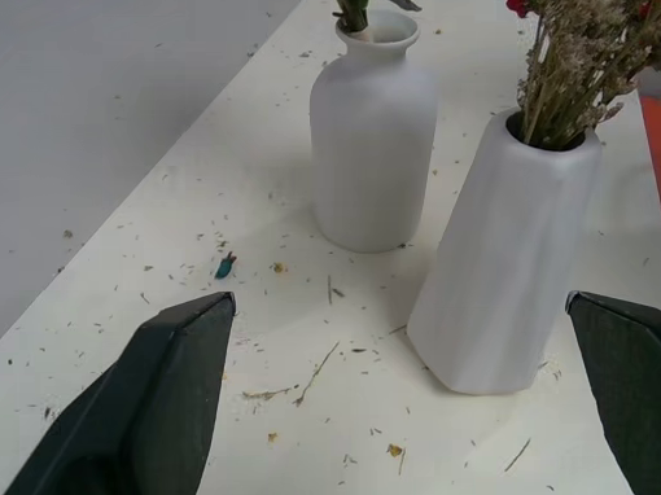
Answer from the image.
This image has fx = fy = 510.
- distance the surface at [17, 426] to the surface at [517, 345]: 10.1 in.
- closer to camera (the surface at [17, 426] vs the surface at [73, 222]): The surface at [17, 426].
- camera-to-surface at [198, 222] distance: 14.5 in.
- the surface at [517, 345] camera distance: 9.3 in.
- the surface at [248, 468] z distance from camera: 9.7 in.
